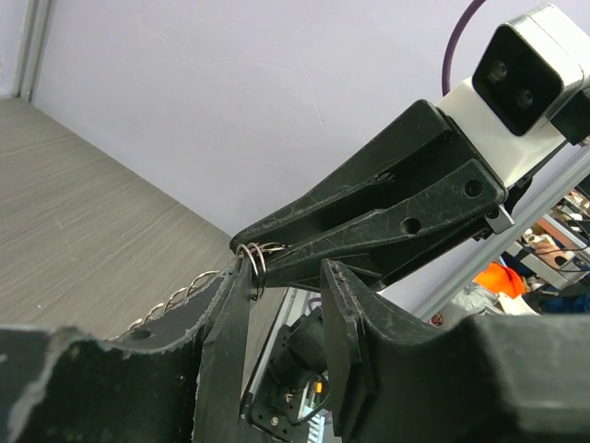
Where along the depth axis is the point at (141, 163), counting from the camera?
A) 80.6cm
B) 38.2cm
A)

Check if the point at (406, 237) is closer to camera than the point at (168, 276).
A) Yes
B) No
A)

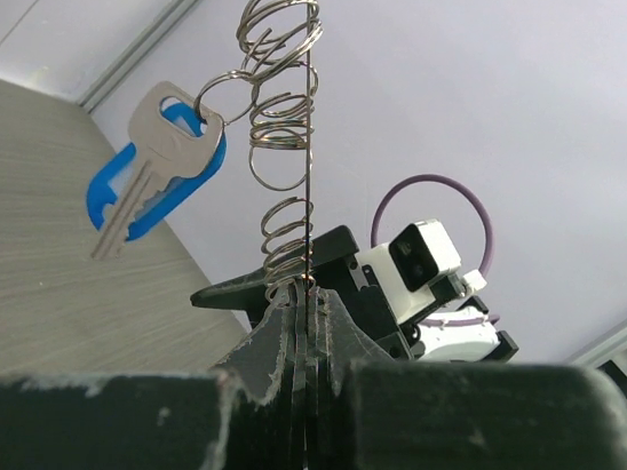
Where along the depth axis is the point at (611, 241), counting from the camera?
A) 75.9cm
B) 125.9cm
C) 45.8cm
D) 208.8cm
A)

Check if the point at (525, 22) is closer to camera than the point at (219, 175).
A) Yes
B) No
A)

